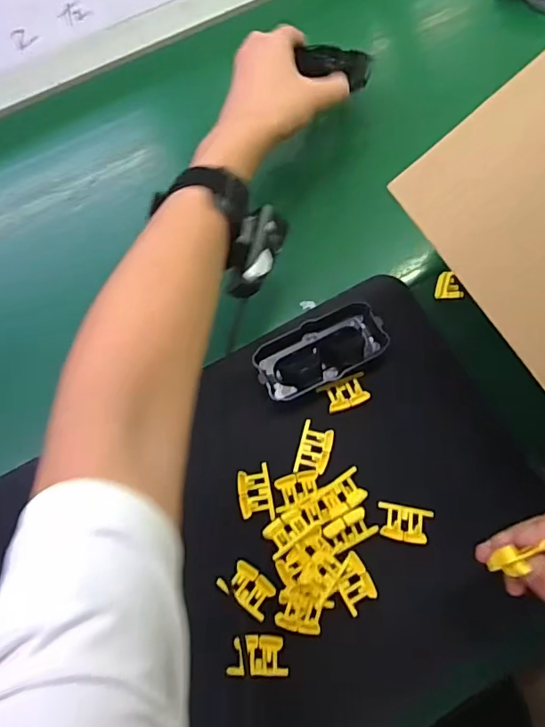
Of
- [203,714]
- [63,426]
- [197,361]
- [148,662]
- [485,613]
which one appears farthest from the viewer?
[485,613]

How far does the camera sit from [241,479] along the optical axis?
1.353ft

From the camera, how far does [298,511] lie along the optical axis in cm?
40.6

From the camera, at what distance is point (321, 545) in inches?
15.63

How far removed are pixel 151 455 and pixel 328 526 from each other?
19.1 cm

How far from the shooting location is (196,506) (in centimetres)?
40.5

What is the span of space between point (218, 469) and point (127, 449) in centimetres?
16.4

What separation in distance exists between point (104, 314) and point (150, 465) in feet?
0.29

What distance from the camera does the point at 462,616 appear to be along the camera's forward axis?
1.384 feet

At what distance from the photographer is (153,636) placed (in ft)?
0.69

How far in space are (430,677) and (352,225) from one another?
418mm

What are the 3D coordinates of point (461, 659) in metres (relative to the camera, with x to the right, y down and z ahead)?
(0.155, 0.242, 0.412)

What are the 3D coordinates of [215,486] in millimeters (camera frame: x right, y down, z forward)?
(-46, 100, 409)

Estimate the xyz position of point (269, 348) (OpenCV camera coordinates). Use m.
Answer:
(-0.003, -0.013, 0.430)

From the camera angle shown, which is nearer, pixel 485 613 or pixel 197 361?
pixel 197 361

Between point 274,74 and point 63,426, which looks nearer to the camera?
point 63,426

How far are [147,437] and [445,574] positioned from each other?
309mm

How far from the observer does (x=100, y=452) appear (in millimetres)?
248

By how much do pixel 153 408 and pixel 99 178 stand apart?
364 millimetres

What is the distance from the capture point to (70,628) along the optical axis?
188 millimetres

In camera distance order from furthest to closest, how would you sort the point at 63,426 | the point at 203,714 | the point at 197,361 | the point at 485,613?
1. the point at 485,613
2. the point at 203,714
3. the point at 197,361
4. the point at 63,426

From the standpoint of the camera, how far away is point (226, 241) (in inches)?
13.53

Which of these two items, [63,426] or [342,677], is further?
[342,677]
